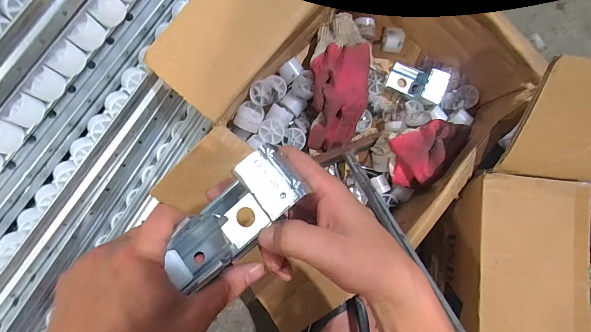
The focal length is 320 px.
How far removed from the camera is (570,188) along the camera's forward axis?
1.302ft

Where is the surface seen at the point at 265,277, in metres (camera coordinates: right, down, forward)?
(-0.038, 0.145, 0.418)

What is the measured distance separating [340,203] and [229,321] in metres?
0.344

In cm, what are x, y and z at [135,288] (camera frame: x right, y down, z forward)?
(-9.6, 7.4, 19.4)

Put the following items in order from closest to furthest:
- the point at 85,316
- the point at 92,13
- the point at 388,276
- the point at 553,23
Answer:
1. the point at 85,316
2. the point at 388,276
3. the point at 92,13
4. the point at 553,23

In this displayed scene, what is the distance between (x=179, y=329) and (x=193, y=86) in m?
0.256

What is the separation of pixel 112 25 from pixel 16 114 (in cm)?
14.1

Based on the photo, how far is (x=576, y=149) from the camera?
0.387 m

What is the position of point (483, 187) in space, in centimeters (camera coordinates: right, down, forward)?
(22.5, 2.6, 38.7)

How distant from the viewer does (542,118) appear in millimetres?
349

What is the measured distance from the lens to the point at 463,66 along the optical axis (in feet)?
1.637

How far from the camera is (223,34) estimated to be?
36.7 centimetres

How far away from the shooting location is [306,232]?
0.204m

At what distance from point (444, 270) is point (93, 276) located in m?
0.407

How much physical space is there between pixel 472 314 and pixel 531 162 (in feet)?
0.631

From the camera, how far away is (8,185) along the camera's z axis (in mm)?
371

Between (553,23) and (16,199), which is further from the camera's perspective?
(553,23)

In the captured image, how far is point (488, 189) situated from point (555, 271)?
127 millimetres

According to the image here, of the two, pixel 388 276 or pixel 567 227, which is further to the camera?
pixel 567 227

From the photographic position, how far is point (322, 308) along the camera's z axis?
387mm

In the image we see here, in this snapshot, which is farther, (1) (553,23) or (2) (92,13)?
(1) (553,23)

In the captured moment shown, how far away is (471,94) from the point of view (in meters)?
0.507

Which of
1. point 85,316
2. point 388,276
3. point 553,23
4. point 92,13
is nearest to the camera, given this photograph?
point 85,316
